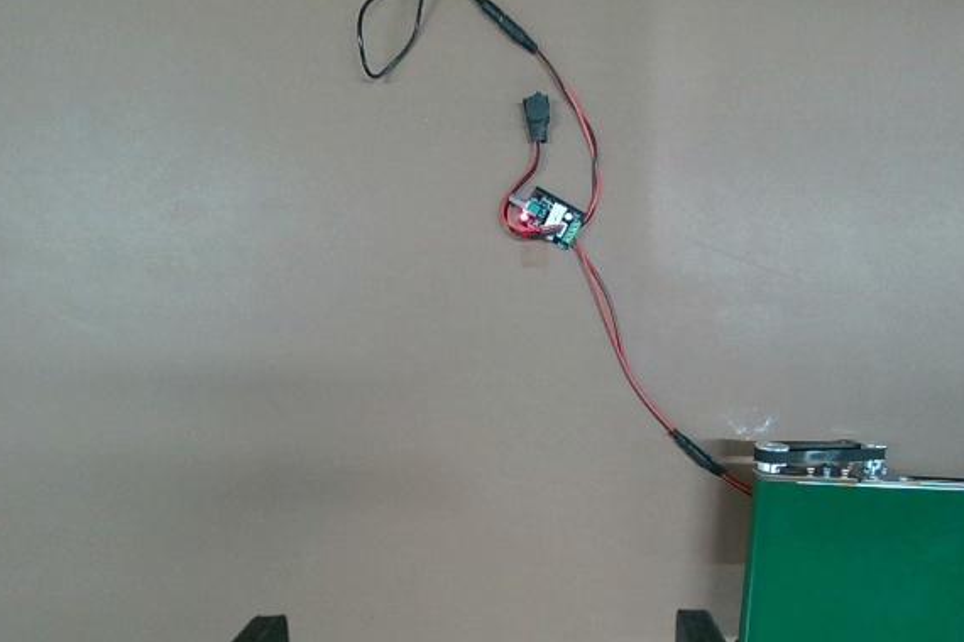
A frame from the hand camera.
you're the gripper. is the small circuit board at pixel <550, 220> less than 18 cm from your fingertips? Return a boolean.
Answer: false
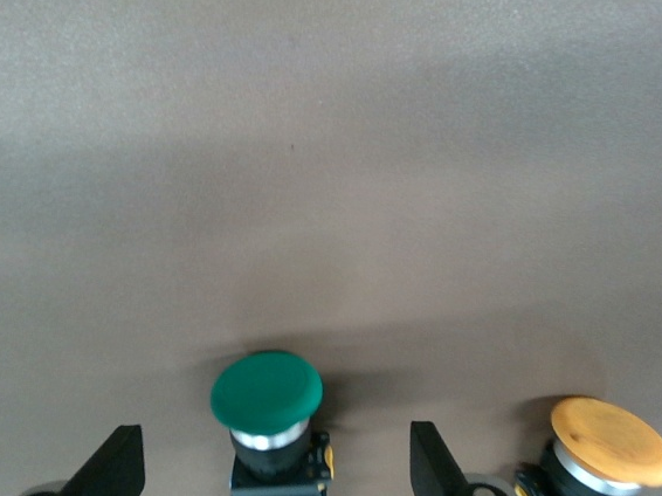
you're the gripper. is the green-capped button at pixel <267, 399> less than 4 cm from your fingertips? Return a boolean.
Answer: true
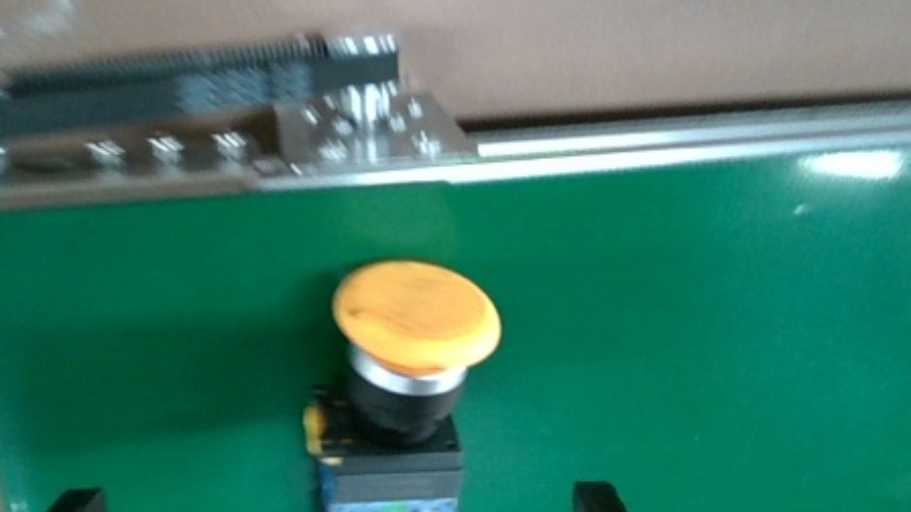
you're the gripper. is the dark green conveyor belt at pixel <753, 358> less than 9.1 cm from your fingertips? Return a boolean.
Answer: false
